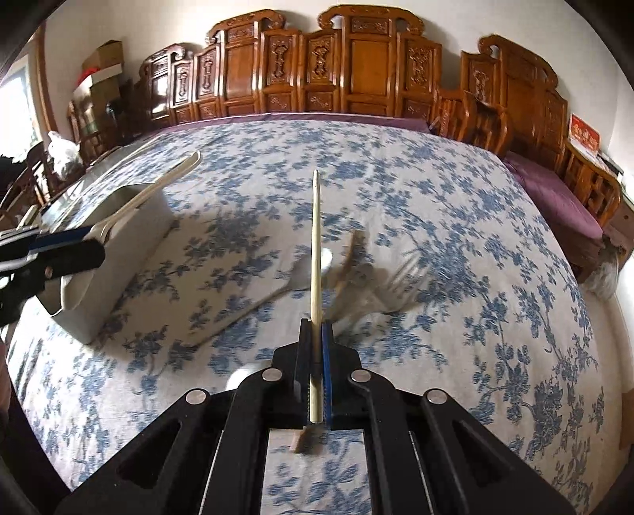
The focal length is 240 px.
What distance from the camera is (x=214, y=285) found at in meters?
0.208

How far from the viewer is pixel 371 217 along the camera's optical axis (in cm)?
26.5

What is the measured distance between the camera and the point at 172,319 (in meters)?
0.184

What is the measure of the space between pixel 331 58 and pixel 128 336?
132.0 cm

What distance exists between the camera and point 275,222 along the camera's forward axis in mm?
264

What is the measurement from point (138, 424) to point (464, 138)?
84.5 cm

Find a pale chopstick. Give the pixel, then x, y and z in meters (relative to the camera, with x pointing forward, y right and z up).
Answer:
(316,254), at (0.156, 0.000, 0.009)

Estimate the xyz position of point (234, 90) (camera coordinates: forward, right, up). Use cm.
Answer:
(106.7, -46.5, 101.3)

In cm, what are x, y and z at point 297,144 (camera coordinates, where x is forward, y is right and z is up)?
(42.5, -3.4, 23.4)

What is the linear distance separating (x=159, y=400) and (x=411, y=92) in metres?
1.317

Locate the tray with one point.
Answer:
(119, 254)

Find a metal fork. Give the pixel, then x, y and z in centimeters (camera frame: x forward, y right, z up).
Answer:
(396, 285), at (20.2, 6.9, -1.6)

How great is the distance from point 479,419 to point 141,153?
905 mm

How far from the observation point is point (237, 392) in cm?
6.8

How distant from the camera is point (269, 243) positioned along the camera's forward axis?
242mm

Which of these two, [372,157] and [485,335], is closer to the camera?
[485,335]

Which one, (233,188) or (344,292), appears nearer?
(344,292)

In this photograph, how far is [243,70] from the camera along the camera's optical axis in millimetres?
987

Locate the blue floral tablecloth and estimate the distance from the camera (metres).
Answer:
(475, 238), 0.241 metres

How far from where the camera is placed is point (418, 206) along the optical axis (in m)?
0.280

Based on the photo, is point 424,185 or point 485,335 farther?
point 424,185
